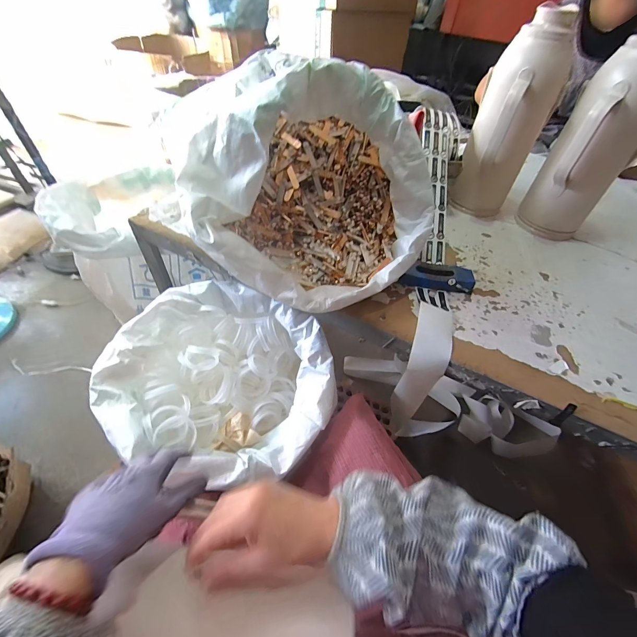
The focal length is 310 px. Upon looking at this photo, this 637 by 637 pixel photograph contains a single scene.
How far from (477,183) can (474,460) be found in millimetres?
790

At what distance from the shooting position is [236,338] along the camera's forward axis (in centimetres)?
59.2

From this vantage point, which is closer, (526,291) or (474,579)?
(474,579)

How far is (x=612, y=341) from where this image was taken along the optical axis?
0.49 metres

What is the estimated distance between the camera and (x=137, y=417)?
47.2cm

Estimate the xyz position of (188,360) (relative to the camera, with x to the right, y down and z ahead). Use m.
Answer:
(-0.221, 0.071, 0.535)

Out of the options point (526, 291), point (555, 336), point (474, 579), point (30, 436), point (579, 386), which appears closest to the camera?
point (474, 579)

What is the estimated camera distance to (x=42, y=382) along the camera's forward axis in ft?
3.86

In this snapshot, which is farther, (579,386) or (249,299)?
(249,299)

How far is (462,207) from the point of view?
76.4 centimetres

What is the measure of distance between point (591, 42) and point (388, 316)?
146.9cm

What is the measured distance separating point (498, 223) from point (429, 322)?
446 millimetres

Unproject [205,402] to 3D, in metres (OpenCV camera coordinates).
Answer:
(-0.196, 0.146, 0.545)

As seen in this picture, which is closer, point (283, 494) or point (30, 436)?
point (283, 494)

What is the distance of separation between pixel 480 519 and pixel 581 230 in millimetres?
782

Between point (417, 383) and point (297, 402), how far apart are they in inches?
8.09

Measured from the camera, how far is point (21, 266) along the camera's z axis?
5.346ft

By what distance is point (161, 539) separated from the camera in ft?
1.35

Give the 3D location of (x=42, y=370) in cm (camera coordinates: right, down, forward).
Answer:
(-103.2, 19.4, 119.9)

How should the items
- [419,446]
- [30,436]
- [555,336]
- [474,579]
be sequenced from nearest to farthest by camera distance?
[474,579] → [555,336] → [419,446] → [30,436]

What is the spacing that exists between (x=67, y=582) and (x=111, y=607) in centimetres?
7.8

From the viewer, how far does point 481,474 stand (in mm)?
893

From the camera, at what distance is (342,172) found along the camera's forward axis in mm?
573
